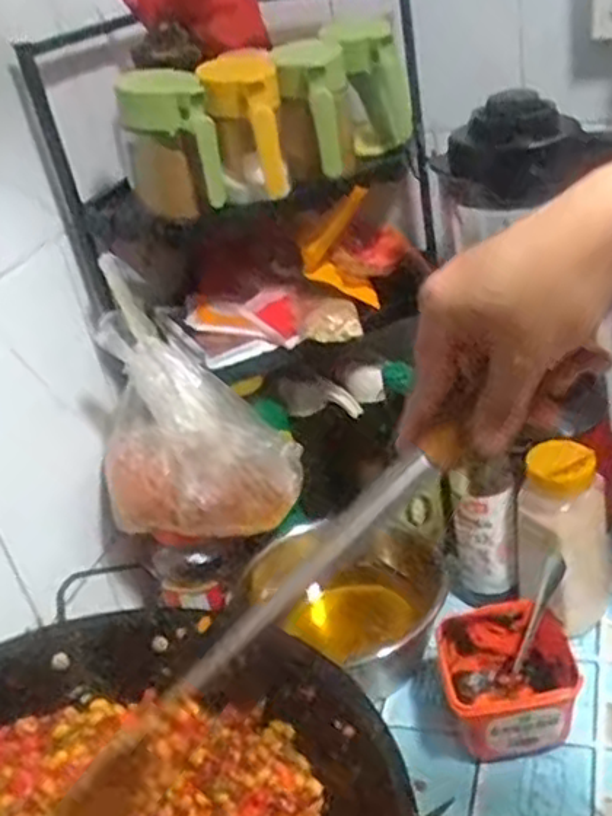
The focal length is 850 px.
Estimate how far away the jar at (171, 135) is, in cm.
73.0
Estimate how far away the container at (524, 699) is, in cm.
76.0
